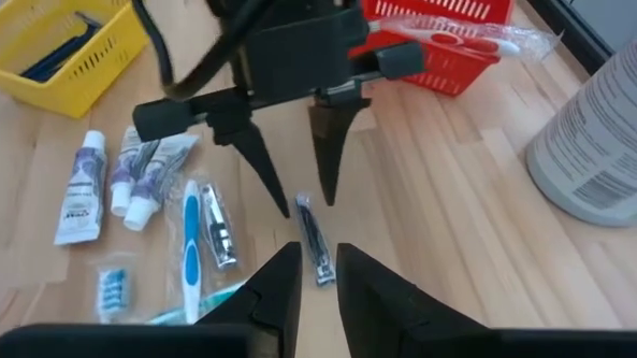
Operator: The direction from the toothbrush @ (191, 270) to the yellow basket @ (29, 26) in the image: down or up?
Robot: up
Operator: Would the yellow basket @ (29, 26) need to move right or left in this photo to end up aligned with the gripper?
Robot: right
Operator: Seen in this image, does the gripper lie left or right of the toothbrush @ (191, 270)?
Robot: right
